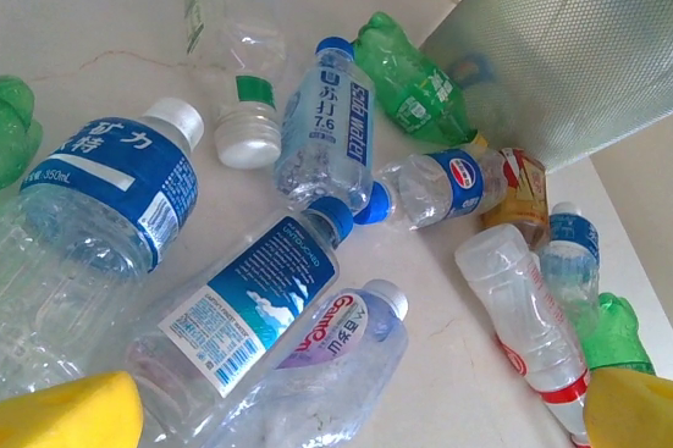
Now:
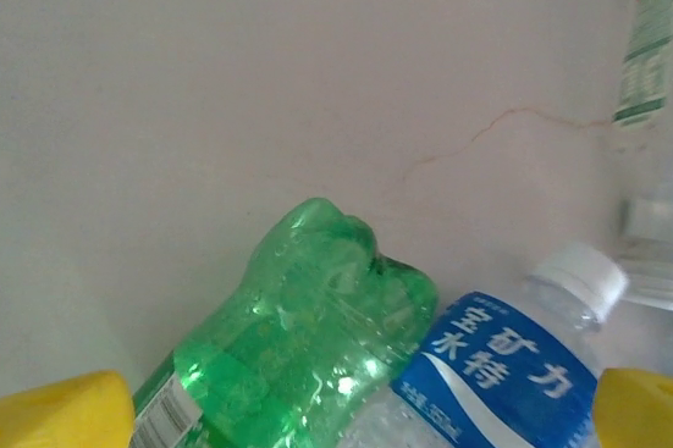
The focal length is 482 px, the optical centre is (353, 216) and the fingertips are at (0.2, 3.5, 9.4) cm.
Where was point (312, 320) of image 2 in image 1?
out of view
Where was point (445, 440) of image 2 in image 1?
[57, 185]
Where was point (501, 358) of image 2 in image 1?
[98, 136]
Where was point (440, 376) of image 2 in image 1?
[53, 158]
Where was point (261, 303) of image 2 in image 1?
out of view
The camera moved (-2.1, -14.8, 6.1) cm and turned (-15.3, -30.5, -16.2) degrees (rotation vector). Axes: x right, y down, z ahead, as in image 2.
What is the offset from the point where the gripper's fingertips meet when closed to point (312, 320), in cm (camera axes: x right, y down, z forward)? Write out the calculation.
Match in image 1: out of view, so can't triangulate
Depth ≈ 13.5 cm
Right of the camera = (x - centre x) × depth / focal length = (312 - 353) × 13.5 / 482 = -1.1 cm
Down from the camera = (y - centre y) × depth / focal length = (320 - 216) × 13.5 / 482 = 2.9 cm
From the fingertips = (right, down, depth) - fingertips = (-1.1, 2.9, 13.5) - (0.2, 3.5, 9.4) = (-1.3, -0.6, 4.1) cm
Would the fingertips close on that exact spot? no
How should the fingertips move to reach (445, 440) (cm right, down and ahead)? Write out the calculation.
Match in image 1: (57, 185)
Lens distortion: small
With the camera's turn undone = (57, 185) rotated by (15.3, 30.5, 16.2) degrees = (369, 22)
Shift in y = 22 - 440 = -418 px
Pixels from centre = 22 - 216 = -194 px
Depth = (focal length × move down - pixels from centre × move ahead) / shift = (482 × (-14.8) - (-194) × 6.1) / (-418) = (-7133.6 - (-1183.4)) / (-418) = -5950.2 / (-418) = 14.2 cm
Right of the camera = (x - centre x) × depth / focal length = (445 - 353) × 14.2 / 482 = 2.7 cm
Down from the camera = (y - centre y) × depth / focal length = (440 - 216) × 14.2 / 482 = 6.6 cm
From the fingertips = (right, down, depth) - fingertips = (2.7, 6.6, 14.2) - (0.2, 3.5, 9.4) = (2.5, 3.1, 4.8) cm
Would the fingertips close on that exact spot? no
